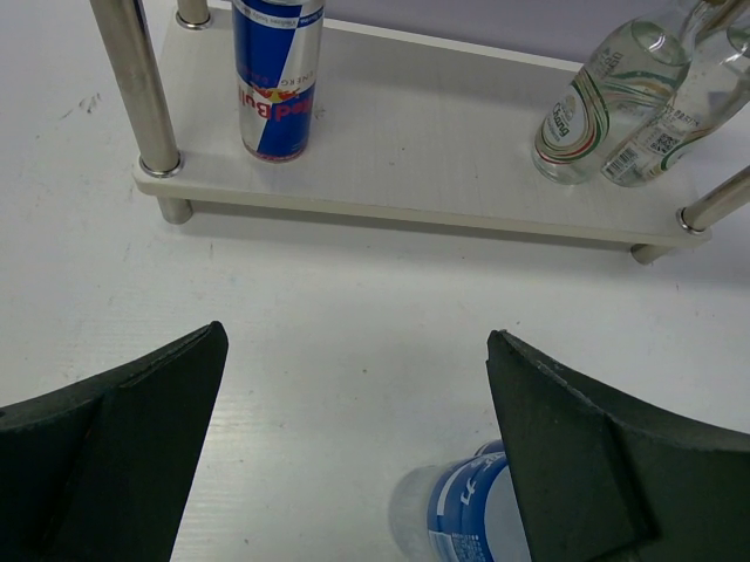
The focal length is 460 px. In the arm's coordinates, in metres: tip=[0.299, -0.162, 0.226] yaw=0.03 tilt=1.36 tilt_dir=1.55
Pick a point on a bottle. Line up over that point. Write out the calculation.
Bottle: pixel (636, 69)
Where the gripper would land: (296, 437)
Offset right in the picture ≈ 0.194 m
Offset up in the picture ≈ 0.221 m
Picture right, in the arm's axes = (cos(yaw), sin(yaw)) = (cos(0.03), sin(0.03)) = (1.000, 0.030)
Picture up, in the arm's axes = (-sin(yaw), cos(yaw)) = (-0.030, 1.000)
Move = offset right · picture right + offset up · picture up = 0.194 · (1.000, 0.030) + 0.221 · (-0.030, 1.000) = (0.187, 0.227) m
New position = tip + move = (0.299, -0.162) + (0.187, 0.227) = (0.486, 0.065) m
Length of the move = √(0.187² + 0.227²) = 0.294 m
Lined up to begin with (within 0.02 m)? 0.294 ≥ 0.02, so no
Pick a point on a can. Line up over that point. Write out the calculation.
Can: pixel (277, 34)
Where the gripper would land: (296, 437)
Offset right in the picture ≈ -0.043 m
Offset up in the picture ≈ 0.187 m
Picture right, in the arm's axes = (cos(yaw), sin(yaw)) = (cos(0.03), sin(0.03)) = (1.000, 0.030)
Picture up, in the arm's axes = (-sin(yaw), cos(yaw)) = (-0.030, 1.000)
Move = offset right · picture right + offset up · picture up = -0.043 · (1.000, 0.030) + 0.187 · (-0.030, 1.000) = (-0.049, 0.186) m
New position = tip + move = (0.299, -0.162) + (-0.049, 0.186) = (0.250, 0.024) m
Length of the move = √((-0.049)² + 0.186²) = 0.192 m
Lined up to begin with (within 0.02 m)? 0.192 ≥ 0.02, so no
